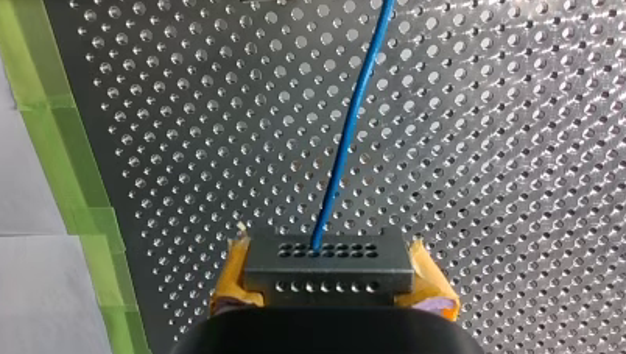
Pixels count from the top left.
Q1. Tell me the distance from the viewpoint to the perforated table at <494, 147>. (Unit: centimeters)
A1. 38.6 cm

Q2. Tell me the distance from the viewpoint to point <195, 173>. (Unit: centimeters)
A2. 41.3 cm

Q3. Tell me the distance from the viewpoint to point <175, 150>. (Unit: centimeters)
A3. 40.6 cm

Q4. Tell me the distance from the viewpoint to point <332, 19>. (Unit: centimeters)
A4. 36.0 cm

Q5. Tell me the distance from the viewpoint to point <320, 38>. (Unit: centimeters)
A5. 36.5 cm

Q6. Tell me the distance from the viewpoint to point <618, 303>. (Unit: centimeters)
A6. 43.2 cm

